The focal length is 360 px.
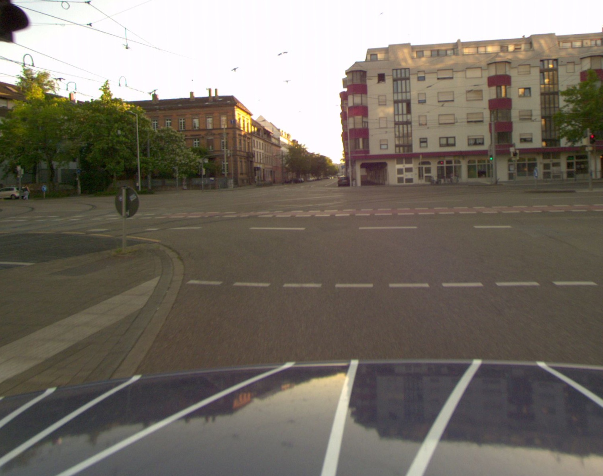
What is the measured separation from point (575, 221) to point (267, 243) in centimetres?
896

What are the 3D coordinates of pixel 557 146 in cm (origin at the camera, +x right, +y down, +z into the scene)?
(2978, -1026, 3713)

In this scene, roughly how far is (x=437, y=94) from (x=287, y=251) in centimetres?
4056

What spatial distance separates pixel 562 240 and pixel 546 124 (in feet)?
133

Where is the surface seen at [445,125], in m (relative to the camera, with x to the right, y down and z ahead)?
(17.69, -13.60, 40.73)

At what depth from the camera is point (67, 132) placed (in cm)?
4770

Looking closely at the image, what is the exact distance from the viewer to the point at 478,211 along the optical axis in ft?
41.1

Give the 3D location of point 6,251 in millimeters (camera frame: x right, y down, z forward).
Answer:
(-6806, 203, 9879)

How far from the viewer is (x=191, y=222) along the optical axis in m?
13.8

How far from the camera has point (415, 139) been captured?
138ft

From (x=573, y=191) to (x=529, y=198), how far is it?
6050mm

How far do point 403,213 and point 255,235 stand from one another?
6.00 metres

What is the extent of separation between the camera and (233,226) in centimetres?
1213

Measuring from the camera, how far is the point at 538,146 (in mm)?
37522

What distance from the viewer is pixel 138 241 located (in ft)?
32.4

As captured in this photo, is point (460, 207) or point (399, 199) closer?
point (460, 207)

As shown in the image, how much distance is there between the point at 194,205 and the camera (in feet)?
73.6

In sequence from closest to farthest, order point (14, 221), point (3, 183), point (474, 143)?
point (14, 221) < point (474, 143) < point (3, 183)

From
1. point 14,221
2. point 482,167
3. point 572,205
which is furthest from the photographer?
point 482,167

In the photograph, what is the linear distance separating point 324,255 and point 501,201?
11.6 m

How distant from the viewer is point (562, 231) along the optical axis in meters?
8.52

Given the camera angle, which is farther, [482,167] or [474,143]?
[474,143]
